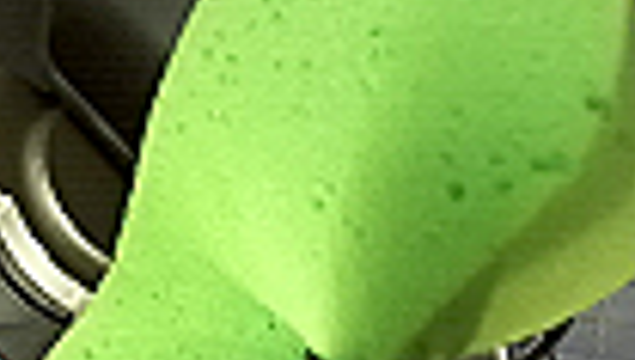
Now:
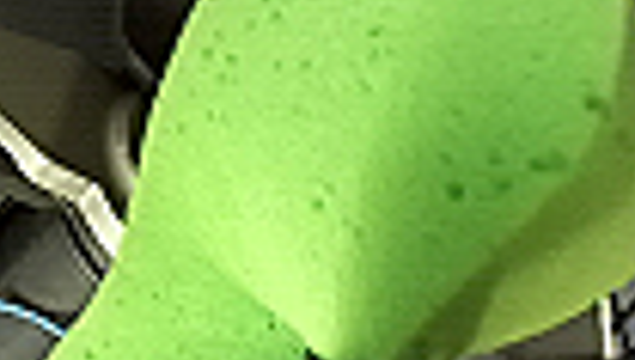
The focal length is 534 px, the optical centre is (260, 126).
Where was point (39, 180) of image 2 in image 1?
out of view
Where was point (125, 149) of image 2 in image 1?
[42, 161]
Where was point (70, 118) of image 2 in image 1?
out of view
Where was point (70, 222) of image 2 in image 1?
out of view
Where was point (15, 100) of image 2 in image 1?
out of view
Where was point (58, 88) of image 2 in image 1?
out of view
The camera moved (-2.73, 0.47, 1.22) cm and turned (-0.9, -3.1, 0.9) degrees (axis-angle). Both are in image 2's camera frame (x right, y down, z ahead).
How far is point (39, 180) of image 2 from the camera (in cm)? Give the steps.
Same point in image 1: out of view, so can't triangulate
Depth ≈ 22.5 cm
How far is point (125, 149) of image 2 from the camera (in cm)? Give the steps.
Same point in image 1: (42, 161)
Lens distortion: small
Corrected for the turn = (42, 161) rotated by (0.9, 3.1, -0.9) degrees = (76, 155)
Disparity in x = 76 − 125 = -49 px
Pixels from centre = 76 − 260 = -184 px
Depth = (focal length × move right − pixels from centre × move ahead) / disparity = (534 × (-2.73) − (-184) × 1.22) / (-49) = (-1457.82 − (-224.48)) / (-49) = -1233.34 / (-49) = 25.2 cm
